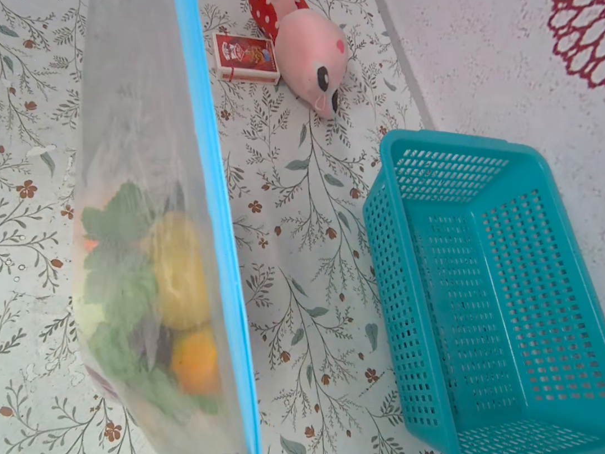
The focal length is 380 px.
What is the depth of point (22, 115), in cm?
41.3
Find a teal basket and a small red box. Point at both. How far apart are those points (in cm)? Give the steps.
Teal basket: pixel (517, 399), depth: about 49.4 cm
Small red box: pixel (245, 62), depth: about 50.8 cm
Offset in the image plane: about 55.5 cm
Depth offset = 50.8 - 49.4 = 1.4 cm
Distance = sqrt(offset in the image plane^2 + depth offset^2) = sqrt(55.5^2 + 1.4^2) = 55.5 cm
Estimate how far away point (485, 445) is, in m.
0.398
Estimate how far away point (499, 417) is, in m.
0.476
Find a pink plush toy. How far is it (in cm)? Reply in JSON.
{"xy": [308, 38], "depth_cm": 46.5}
